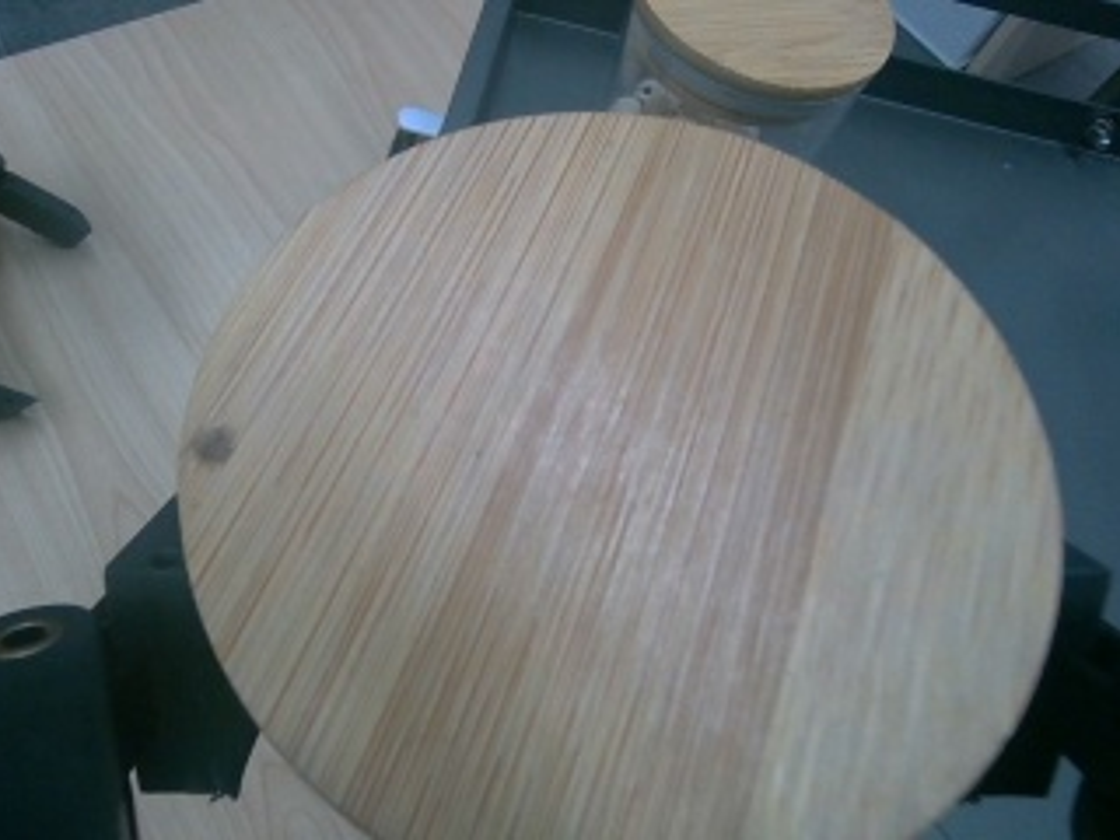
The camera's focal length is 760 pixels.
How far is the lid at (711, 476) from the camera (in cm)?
6.9
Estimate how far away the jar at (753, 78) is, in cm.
17.5
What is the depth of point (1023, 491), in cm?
6.7
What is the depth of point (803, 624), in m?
0.06
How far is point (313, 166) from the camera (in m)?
0.41
